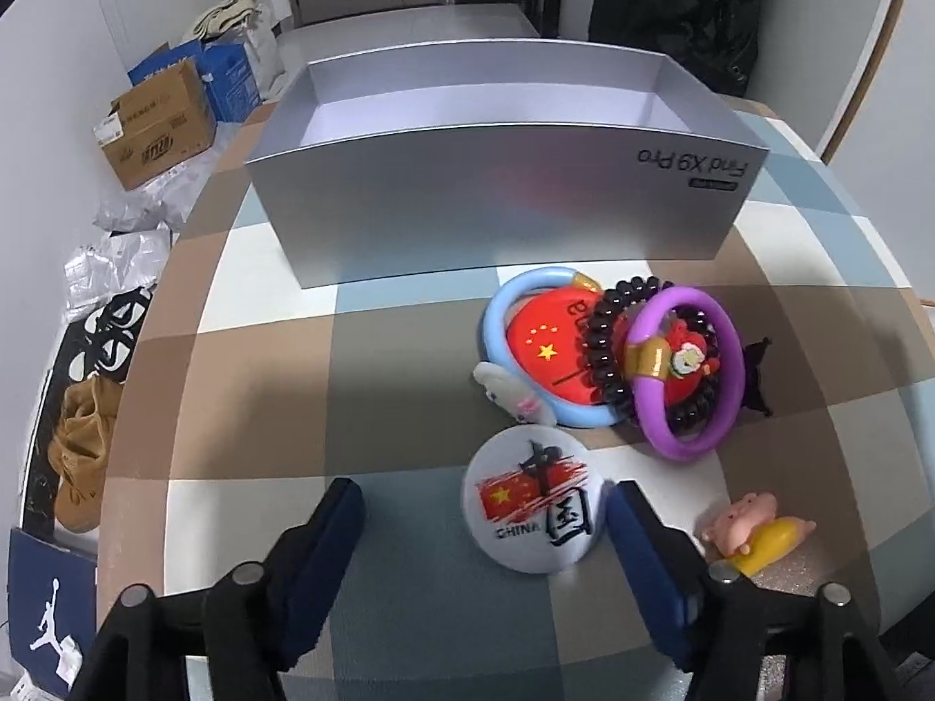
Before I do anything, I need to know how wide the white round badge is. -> 36 mm.
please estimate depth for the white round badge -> 109 mm.
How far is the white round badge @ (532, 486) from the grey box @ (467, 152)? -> 97 mm.
